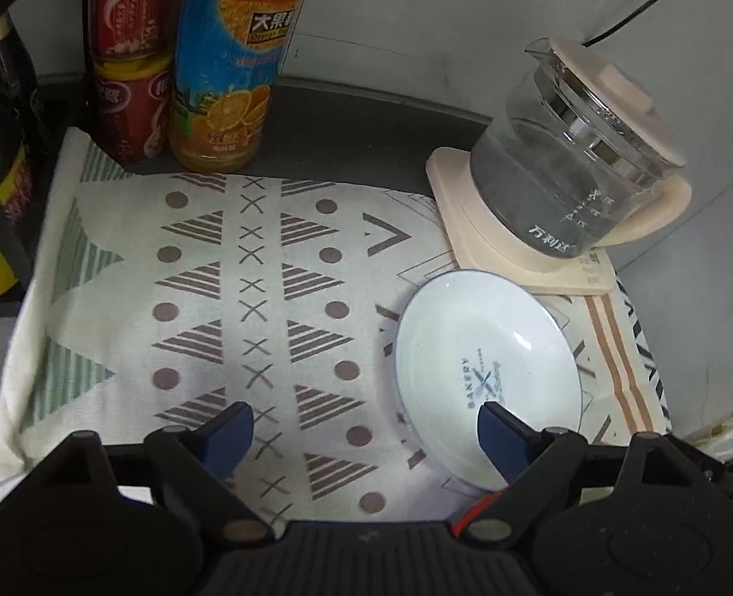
**Compare the depth of the spot at pixel <279, 85> and the spot at pixel <152, 292>. Which is farther?**
I think the spot at pixel <279, 85>.

**If you stretched a string from the spot at pixel <446, 131> straight to the spot at pixel <202, 486>, how long would it be?**
Around 41.4 centimeters.

**distance from the spot at pixel <525, 315> to the spot at pixel <206, 325>?**
Just about 24.6 centimeters.

**Relative to the camera, is the spot at pixel <206, 325> farther off than the spot at pixel <525, 315>? (yes/no)**
no

**Work out how far the spot at pixel <446, 131> is from the camera's viewpoint.**
That's 40.8 centimeters.

**Does the camera see the spot at pixel <134, 373> at a greater distance than the spot at pixel <202, 486>? (yes/no)**
yes

**Judging from the image, how far is the spot at pixel <134, 373> from the spot at pixel <152, 292>?**
It's about 5.7 centimeters.

